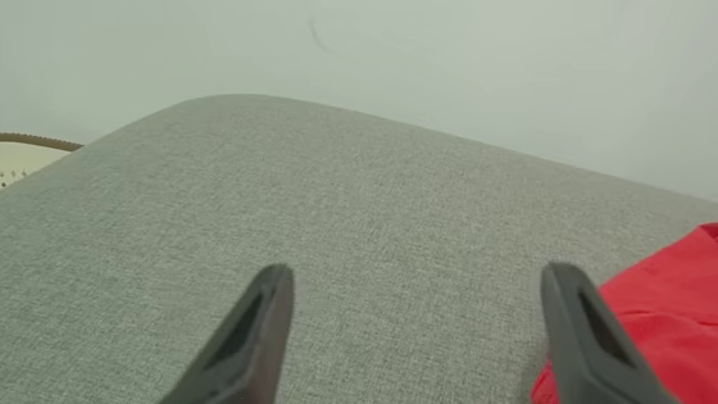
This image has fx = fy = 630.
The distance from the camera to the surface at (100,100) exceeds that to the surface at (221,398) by 683 mm.
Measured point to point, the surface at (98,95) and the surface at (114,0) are 115 mm apart.
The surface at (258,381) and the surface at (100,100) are 750 mm apart.
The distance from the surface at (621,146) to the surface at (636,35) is 110 mm.
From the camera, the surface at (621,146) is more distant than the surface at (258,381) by 531 mm.
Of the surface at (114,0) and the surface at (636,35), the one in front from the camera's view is the surface at (636,35).
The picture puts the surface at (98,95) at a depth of 759 mm.
